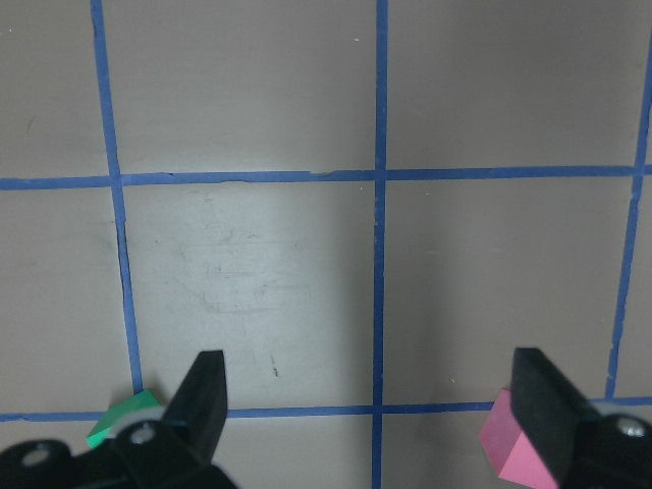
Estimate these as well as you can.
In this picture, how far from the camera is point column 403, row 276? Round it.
Estimated at 45 centimetres.
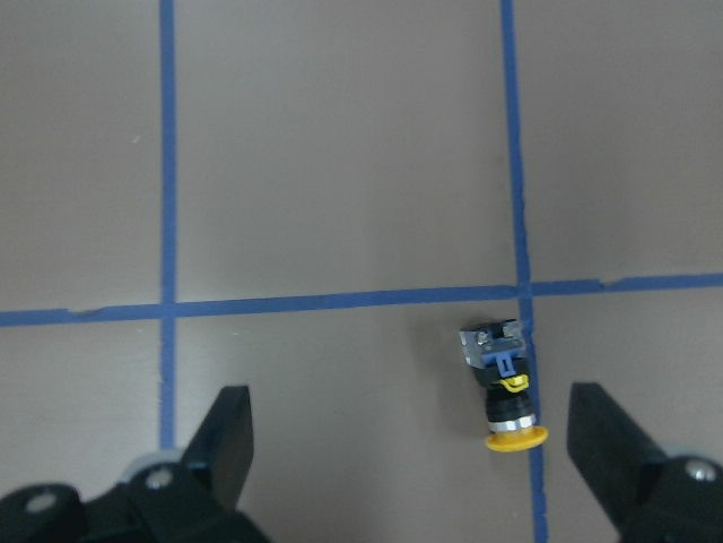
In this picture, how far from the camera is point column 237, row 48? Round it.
Estimated at 37 centimetres.
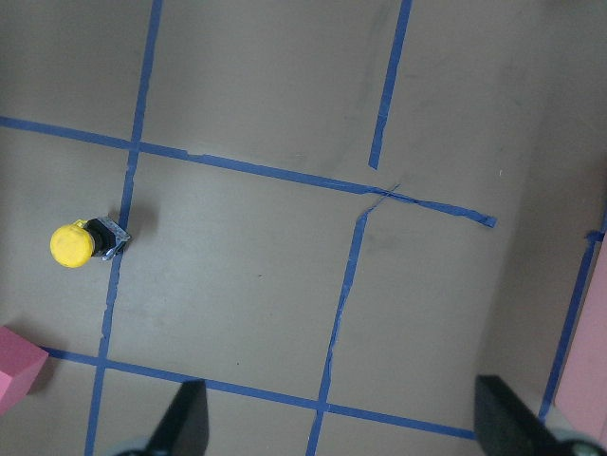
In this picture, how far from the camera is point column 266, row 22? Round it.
Estimated at 43 centimetres.
